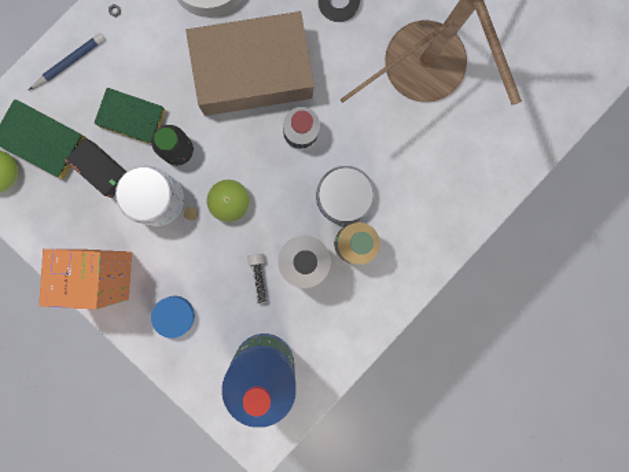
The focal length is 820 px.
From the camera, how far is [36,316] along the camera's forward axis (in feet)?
6.13

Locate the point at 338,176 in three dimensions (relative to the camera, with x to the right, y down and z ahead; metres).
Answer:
(0.035, -0.086, 1.184)

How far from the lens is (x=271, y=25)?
3.704ft

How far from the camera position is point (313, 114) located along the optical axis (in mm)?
1137

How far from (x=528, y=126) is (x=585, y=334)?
843 millimetres

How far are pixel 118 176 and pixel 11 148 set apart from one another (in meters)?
0.16

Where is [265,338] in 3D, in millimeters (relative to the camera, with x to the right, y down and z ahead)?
(-68, 141, 1143)

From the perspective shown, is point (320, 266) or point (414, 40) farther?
point (414, 40)

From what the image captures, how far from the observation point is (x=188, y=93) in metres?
1.21

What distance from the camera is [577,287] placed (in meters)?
1.91

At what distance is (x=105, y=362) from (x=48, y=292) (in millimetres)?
915

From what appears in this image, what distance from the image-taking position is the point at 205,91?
44.25 inches

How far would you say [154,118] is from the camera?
1.18 meters

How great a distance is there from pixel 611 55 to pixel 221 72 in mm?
591

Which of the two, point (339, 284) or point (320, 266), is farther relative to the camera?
point (339, 284)

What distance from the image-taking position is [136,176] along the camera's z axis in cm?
108.4

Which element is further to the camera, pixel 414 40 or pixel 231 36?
pixel 414 40
